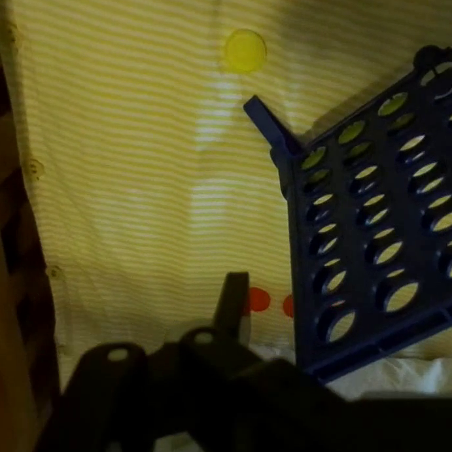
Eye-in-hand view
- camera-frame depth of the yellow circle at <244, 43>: 36 cm.
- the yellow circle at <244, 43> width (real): 3 cm.
